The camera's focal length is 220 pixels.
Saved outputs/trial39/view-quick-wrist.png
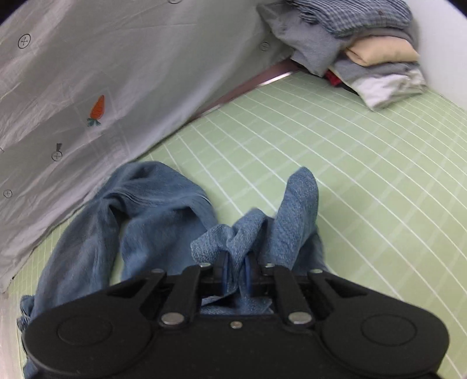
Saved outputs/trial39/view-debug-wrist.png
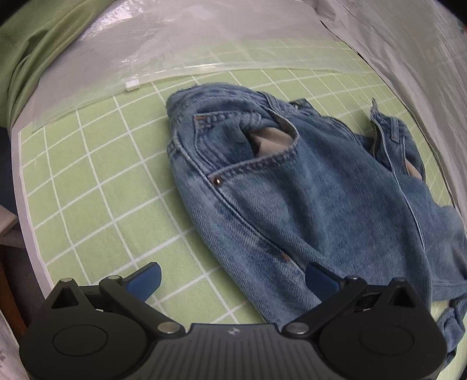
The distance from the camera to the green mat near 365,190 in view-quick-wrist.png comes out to 10.2 in.
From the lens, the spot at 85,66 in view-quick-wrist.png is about 10.3 in away.
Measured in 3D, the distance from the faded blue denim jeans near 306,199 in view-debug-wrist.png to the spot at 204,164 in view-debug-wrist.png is 3.5 in.
